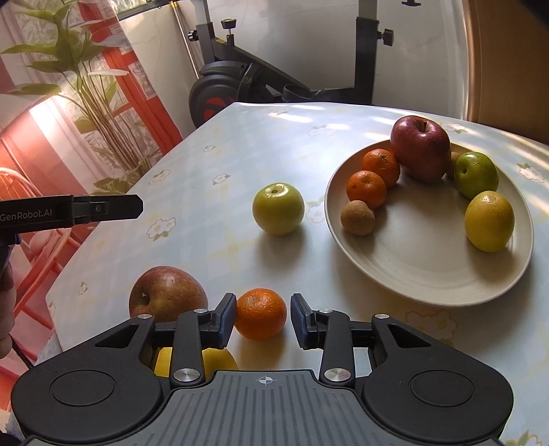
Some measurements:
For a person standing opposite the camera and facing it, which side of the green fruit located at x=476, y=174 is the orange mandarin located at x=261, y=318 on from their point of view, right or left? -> right
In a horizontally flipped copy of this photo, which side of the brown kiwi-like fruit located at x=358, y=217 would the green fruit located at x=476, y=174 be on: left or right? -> left
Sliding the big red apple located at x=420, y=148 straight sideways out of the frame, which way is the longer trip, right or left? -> left
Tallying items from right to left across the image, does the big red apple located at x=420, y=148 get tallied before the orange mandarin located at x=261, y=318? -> yes
